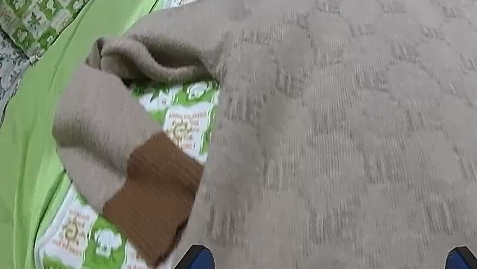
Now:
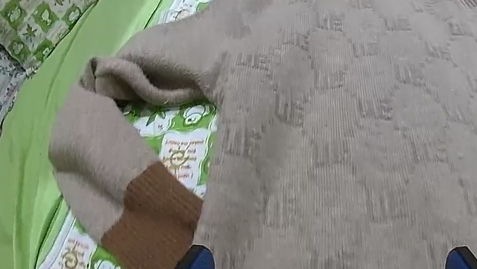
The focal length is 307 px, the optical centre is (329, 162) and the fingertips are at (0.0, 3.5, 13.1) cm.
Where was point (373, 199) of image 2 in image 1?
[370, 162]
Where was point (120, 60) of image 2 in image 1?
[126, 40]
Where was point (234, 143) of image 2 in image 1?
[236, 110]
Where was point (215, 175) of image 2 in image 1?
[217, 138]
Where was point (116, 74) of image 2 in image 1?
[122, 53]
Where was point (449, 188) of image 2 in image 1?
[445, 154]
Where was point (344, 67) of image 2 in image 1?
[342, 46]
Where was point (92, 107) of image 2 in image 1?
[98, 84]
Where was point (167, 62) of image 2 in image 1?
[172, 41]
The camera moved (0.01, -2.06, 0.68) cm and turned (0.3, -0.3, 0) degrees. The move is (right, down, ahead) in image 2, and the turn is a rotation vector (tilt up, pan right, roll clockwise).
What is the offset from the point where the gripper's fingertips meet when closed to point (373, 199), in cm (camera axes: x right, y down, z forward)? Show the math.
Same point in image 1: (370, 162)
Lens distortion: small
With the camera's turn undone = (370, 162) rotated by (-0.3, 0.3, 0) degrees = (372, 164)
Parallax in y = 164 - 199 = -35 px
Pixels from centre = 164 - 162 = 2 px
Depth = (focal length · move down - pixels from centre · move ahead) / parallax = (307 · (-2.06) - 2 · 0.68) / (-35) = (-632.42 - 1.36) / (-35) = -633.78 / (-35) = 18.1 cm
Right of the camera = (x - centre x) · depth / focal length = (373 - 329) · 18.1 / 307 = 2.6 cm
Down from the camera = (y - centre y) · depth / focal length = (199 - 162) · 18.1 / 307 = 2.2 cm
From the fingertips = (right, down, depth) - fingertips = (2.6, 2.2, 18.1) - (0.0, 3.5, 13.1) = (2.6, -1.3, 5.0) cm
Between the fingers? no
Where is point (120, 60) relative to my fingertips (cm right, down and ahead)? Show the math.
Same point in image 1: (126, 40)
Lens distortion: too large to triangulate
Estimated depth ≈ 21.5 cm
Right of the camera ≈ -18.6 cm
Down from the camera ≈ -9.0 cm
From the fingertips = (right, down, depth) - fingertips = (-18.6, -9.0, 21.5) - (0.0, 3.5, 13.1) = (-18.6, -12.5, 8.4) cm
Between the fingers? no
